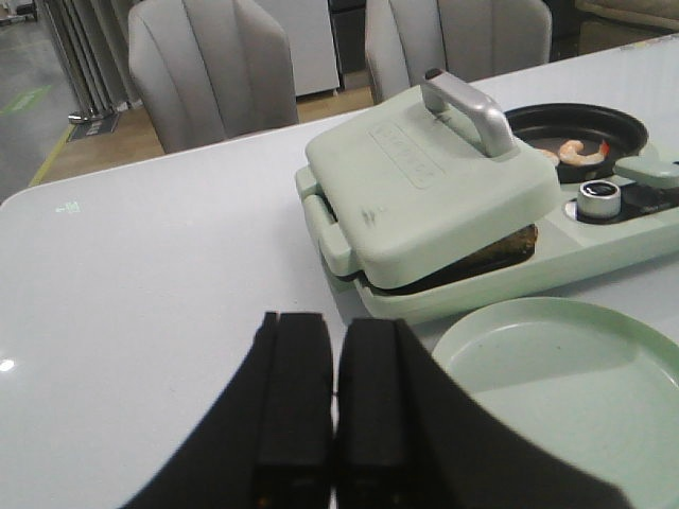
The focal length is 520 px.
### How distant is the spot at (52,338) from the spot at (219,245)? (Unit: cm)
19.3 cm.

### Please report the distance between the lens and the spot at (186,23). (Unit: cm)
161.8 cm.

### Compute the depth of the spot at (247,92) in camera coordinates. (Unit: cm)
171.6 cm.

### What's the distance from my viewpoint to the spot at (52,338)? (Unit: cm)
51.3 cm.

